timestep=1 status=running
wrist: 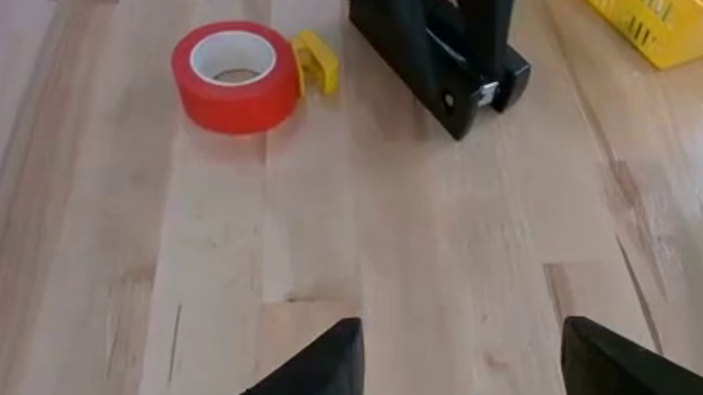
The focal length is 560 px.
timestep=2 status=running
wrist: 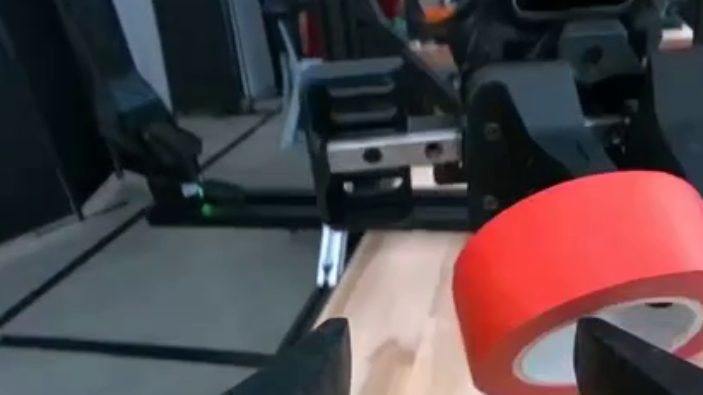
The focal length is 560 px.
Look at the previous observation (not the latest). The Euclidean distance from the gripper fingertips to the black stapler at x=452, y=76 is 9 in.
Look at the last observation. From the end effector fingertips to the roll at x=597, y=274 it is 1 in.
